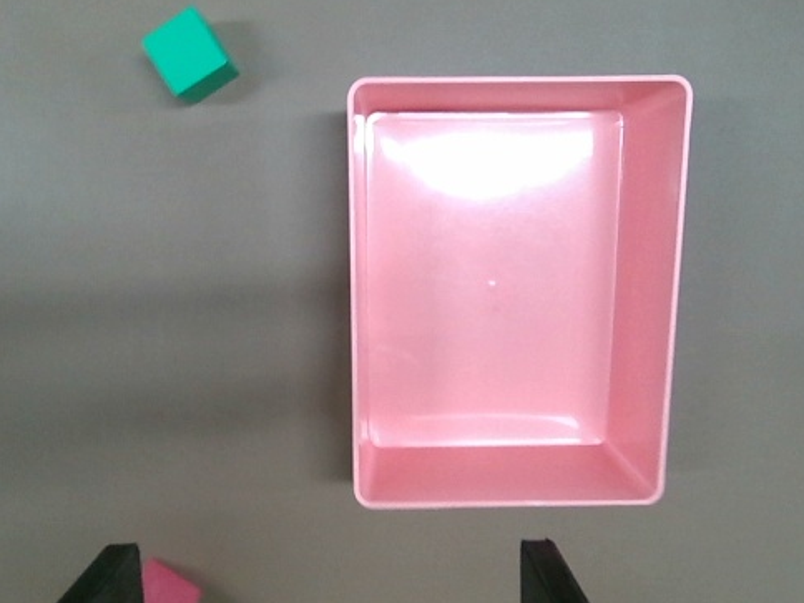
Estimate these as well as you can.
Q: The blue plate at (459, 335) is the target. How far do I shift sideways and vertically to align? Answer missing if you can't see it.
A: missing
Q: Where in the image do you see the bin, and how far from the camera (in cm)? Answer missing if you can't see it.
A: (668, 283), 47.8 cm
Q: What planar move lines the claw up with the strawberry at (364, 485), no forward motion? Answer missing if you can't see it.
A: missing
